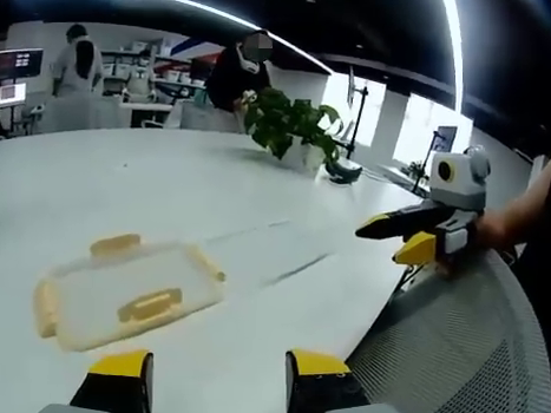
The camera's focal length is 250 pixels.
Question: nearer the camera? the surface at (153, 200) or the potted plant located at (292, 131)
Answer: The surface at (153, 200).

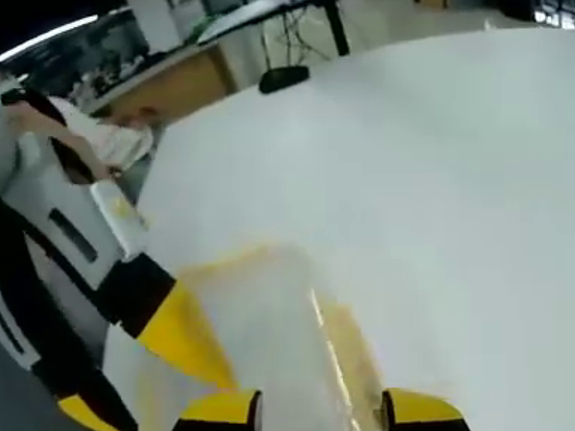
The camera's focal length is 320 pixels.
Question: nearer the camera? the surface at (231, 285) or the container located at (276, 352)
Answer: The container located at (276, 352).

